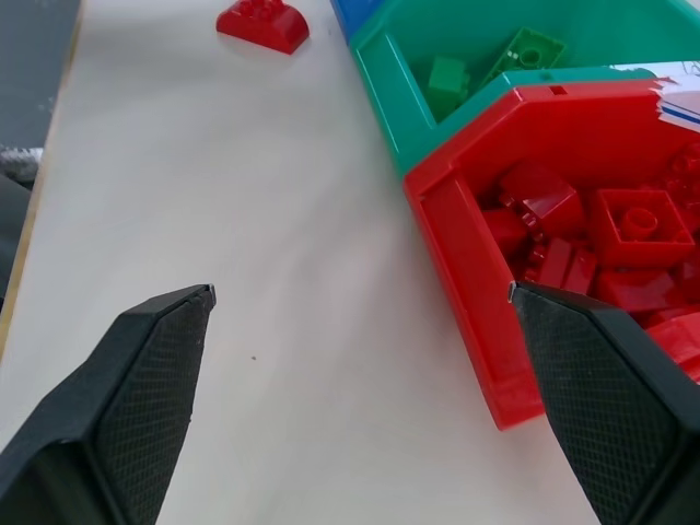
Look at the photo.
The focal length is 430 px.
State whether the red block at 638,230 lies to the right or left of the green block at 448,84 as seen in the image.
Answer: Right.
Is the red block at 638,230 narrow enough for the jaws at an opening of 0.063 metres? True or false?
Answer: True.
Toward the green block at 448,84, does the red block at 638,230 need to move up or down in the image?
Answer: Up.
